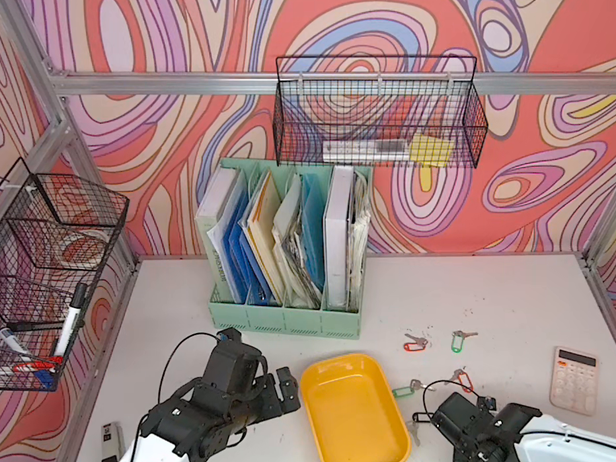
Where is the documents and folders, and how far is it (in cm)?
(276, 240), 94.6 cm
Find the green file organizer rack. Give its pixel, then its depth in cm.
(225, 313), 104.7 cm
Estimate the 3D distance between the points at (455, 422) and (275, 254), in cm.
48.2
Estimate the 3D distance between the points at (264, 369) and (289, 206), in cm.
44.9
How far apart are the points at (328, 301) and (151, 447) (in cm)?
62.7
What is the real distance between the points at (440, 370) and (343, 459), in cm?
27.5
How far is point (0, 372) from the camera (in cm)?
66.6
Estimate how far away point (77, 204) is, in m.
0.988
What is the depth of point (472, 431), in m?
0.684
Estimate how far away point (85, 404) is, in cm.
103.7
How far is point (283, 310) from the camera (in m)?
1.021
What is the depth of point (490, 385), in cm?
100.8
